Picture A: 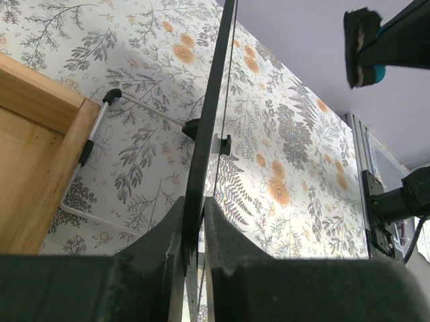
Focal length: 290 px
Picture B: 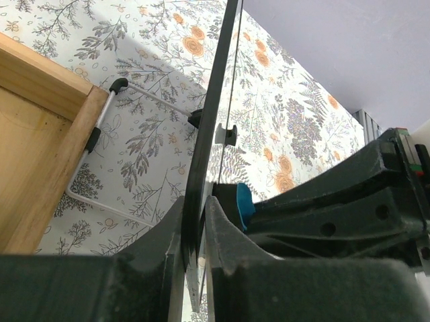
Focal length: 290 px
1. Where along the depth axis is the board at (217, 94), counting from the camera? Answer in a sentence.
From the look of it, the board at (217, 94) is 5.0 inches from the camera.
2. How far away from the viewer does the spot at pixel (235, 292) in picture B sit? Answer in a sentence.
Seen from the camera, the spot at pixel (235, 292) in picture B lies at a depth of 1.4 inches.
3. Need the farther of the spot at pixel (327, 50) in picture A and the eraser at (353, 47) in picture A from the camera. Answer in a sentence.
Checking the spot at pixel (327, 50) in picture A against the eraser at (353, 47) in picture A, the farther from the camera turns out to be the spot at pixel (327, 50) in picture A.
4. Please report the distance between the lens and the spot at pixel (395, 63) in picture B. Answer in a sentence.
Seen from the camera, the spot at pixel (395, 63) in picture B lies at a depth of 28.2 inches.
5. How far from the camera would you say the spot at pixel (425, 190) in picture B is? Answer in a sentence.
The distance from the camera to the spot at pixel (425, 190) in picture B is 5.9 inches.
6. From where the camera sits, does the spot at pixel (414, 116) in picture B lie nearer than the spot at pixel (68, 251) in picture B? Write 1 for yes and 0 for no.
0
